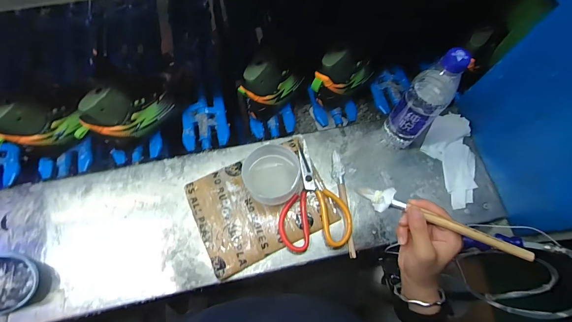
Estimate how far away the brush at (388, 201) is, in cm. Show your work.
Opposite edges: (360, 195), (529, 251)
Physical span across the line of sight ≈ 21.3 cm
Span in pixels = √((529 − 360)² + (251 − 195)²) = 178 px
Focal length ≈ 290 px
Depth = focal length × physical span / span in pixels = 290 × 21.3 / 178 = 34.7 cm
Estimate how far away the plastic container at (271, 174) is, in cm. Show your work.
Opposite edges: (271, 144), (271, 205)
Physical span across the line of sight ≈ 10.6 cm
Span in pixels = 205 − 144 = 61 px
Depth = focal length × physical span / span in pixels = 290 × 10.6 / 61 = 50.4 cm
